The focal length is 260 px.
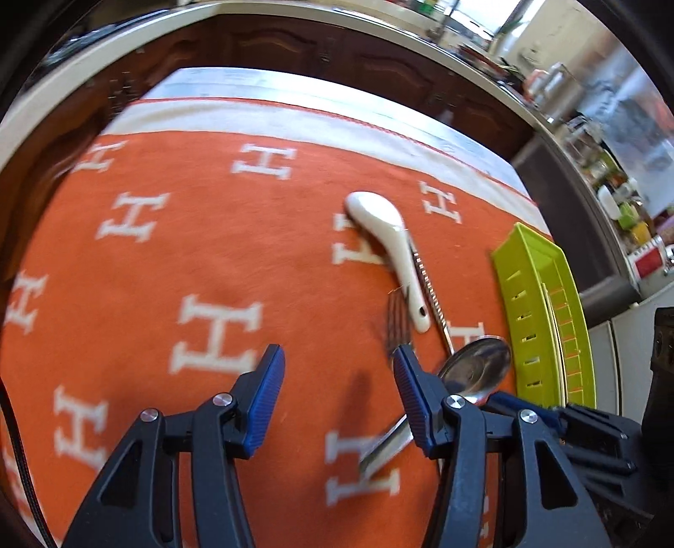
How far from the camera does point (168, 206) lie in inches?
5.91

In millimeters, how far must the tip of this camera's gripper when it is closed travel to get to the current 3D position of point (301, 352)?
22

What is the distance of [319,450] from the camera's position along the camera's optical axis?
0.394 feet

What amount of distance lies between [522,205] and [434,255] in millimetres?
288

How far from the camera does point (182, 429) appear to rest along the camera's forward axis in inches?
2.54

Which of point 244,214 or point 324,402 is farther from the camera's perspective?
point 244,214

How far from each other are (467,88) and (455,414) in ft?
2.913

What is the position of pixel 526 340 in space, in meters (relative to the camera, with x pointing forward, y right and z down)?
(0.178, 0.167, 0.047)

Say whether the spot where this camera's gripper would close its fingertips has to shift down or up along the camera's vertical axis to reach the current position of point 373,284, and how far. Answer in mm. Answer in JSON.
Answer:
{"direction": "up", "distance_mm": 36}

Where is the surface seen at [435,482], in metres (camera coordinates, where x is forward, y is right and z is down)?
(0.126, 0.066, 0.130)

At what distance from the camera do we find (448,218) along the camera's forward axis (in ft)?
0.770

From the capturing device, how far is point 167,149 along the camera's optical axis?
0.169m

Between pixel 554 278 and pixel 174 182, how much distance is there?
0.409m

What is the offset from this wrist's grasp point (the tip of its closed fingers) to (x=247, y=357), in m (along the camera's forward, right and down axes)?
(0.000, -0.047, 0.004)

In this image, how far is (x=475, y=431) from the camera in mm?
61

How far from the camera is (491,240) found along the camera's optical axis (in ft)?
0.814

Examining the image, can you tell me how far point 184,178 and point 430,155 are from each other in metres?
0.277

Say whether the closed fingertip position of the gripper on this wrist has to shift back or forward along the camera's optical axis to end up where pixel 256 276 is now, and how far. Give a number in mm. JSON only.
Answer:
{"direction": "forward", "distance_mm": 20}

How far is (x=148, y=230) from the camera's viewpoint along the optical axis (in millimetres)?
138

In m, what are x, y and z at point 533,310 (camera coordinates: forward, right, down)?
(0.174, 0.170, 0.021)

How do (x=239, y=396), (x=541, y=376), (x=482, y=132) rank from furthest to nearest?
(x=482, y=132)
(x=541, y=376)
(x=239, y=396)

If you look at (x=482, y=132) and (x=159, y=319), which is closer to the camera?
(x=159, y=319)

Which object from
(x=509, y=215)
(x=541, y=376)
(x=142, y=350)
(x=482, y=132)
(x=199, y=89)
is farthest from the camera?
(x=482, y=132)

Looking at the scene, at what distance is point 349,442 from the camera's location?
0.126 metres

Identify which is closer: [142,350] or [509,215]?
[142,350]

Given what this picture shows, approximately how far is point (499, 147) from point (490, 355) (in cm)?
96.5

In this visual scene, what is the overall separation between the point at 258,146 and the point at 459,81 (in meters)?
0.744
